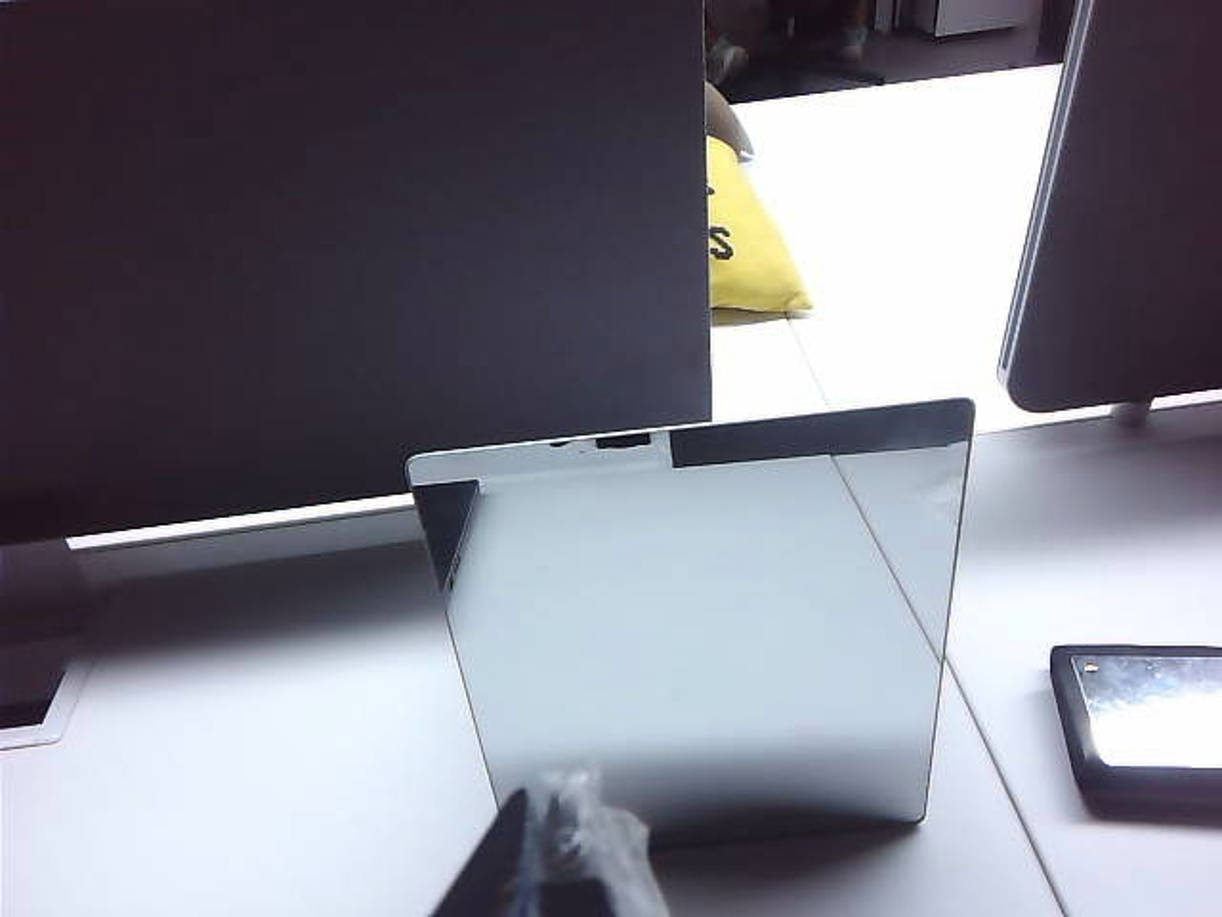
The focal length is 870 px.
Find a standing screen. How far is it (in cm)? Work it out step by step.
Pixel: (709, 612)
Edge pixels: (459, 661), (949, 610)
Apparent span = √((949 − 459)² + (661 − 610)²) = 493 px
Physical span ≈ 19.4 cm
Depth = focal length × physical span ÷ apparent span = 870 × 19.4 ÷ 493 = 34.2 cm
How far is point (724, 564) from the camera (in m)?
0.326
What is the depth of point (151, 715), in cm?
51.2
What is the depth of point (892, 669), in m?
0.360
